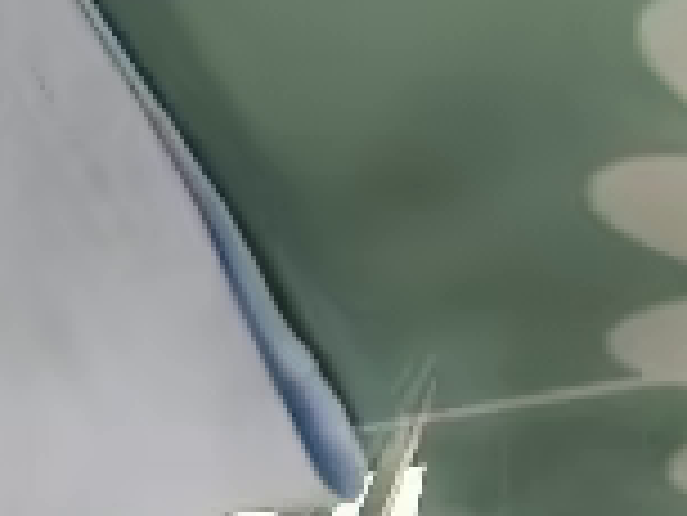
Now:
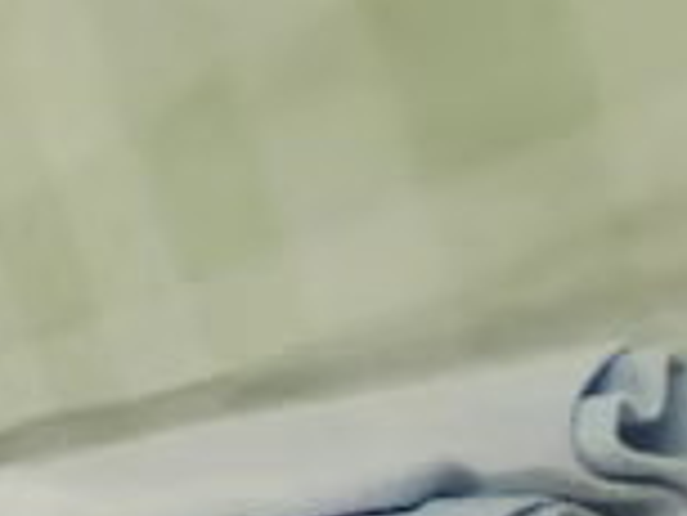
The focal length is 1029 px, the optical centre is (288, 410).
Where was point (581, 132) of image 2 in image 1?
out of view
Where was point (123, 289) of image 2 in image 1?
out of view
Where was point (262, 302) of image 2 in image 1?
out of view
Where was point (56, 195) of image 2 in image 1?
out of view
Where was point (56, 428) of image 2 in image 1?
out of view
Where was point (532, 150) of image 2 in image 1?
out of view
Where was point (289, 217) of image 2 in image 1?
out of view
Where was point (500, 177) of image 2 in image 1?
out of view
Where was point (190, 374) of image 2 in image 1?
out of view
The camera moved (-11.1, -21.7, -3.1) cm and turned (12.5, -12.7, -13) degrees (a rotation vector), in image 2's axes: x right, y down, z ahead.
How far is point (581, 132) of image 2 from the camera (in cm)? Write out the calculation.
Same point in image 1: out of view, so can't triangulate
Estimated depth ≈ 17.2 cm
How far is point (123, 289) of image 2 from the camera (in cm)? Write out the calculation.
Same point in image 1: out of view, so can't triangulate
Estimated depth ≈ 27.4 cm
